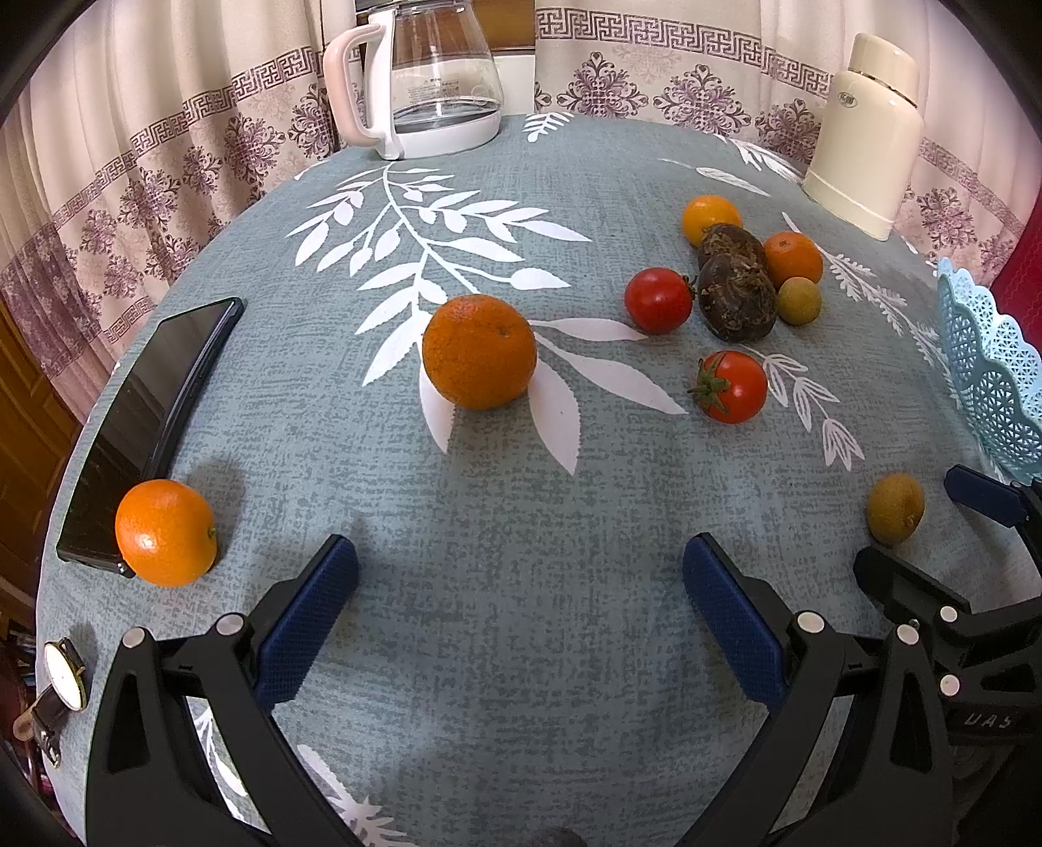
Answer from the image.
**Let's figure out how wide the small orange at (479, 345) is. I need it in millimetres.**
38 millimetres

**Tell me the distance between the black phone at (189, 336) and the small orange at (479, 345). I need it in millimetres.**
179 millimetres

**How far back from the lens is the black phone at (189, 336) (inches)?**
6.5 inches

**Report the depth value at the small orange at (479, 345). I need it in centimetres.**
12.3 centimetres

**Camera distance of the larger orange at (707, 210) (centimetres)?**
18.8 centimetres

